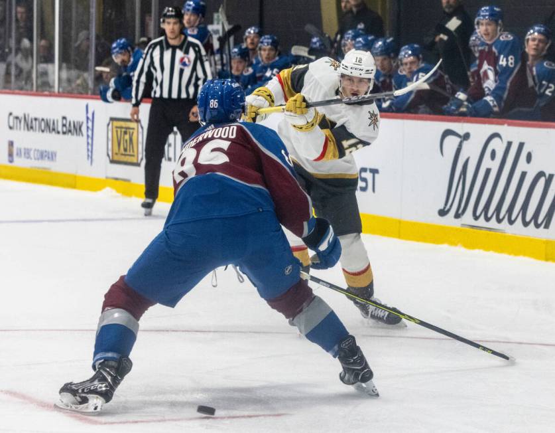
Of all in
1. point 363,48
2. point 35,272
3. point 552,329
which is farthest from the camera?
point 363,48

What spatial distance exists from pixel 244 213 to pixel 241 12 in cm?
1644

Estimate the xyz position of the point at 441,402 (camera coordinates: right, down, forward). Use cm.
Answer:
(52, 58, 669)

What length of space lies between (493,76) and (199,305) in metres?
5.35

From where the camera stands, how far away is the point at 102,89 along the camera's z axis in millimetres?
18687

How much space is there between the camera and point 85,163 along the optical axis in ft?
64.0

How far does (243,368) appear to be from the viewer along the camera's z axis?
7469 mm

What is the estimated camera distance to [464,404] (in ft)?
21.8

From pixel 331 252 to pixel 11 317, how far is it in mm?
2477

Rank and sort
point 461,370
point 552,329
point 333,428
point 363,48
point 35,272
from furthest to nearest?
point 363,48
point 35,272
point 552,329
point 461,370
point 333,428

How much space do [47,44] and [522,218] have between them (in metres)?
10.5

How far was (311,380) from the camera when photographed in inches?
284

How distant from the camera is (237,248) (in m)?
6.25

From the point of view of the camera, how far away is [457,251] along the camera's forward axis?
13109mm

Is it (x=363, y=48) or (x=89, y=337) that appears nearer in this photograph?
(x=89, y=337)

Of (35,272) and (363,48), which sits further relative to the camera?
(363,48)

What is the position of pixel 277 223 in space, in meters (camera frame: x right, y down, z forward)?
(0.00, 0.02, 6.40)

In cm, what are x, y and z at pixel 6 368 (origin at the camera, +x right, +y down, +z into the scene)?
(-92, 52, 720)

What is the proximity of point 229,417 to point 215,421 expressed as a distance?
104 mm

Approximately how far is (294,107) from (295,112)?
3 cm

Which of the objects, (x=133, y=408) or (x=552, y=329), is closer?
(x=133, y=408)

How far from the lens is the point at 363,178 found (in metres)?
14.6

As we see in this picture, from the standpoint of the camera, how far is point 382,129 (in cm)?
1435
